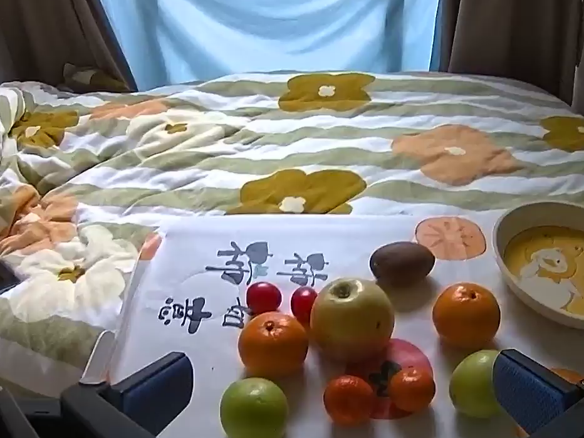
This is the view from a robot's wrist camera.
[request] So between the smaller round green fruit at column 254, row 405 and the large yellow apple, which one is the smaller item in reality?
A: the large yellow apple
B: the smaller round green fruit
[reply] B
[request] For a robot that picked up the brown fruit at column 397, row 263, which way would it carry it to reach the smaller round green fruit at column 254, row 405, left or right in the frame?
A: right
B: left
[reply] B
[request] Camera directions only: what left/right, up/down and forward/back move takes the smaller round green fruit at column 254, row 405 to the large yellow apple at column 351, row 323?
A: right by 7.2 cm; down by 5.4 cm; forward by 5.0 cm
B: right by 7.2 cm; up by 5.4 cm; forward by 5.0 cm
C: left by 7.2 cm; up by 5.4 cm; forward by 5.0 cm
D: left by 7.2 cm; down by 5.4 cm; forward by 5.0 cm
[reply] B
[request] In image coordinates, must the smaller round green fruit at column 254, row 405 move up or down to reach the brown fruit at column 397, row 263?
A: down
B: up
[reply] B
